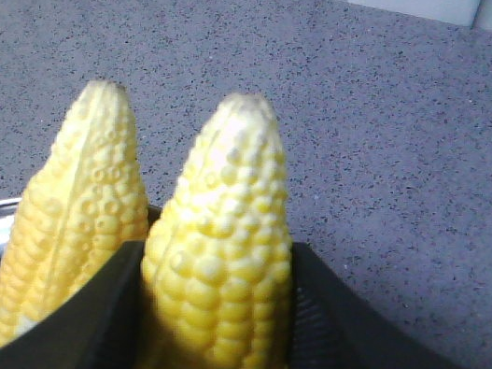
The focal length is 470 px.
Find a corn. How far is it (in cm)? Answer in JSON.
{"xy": [217, 269], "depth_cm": 9.7}
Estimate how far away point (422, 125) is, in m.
0.347
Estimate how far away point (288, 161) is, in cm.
34.4
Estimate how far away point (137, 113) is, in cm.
39.3
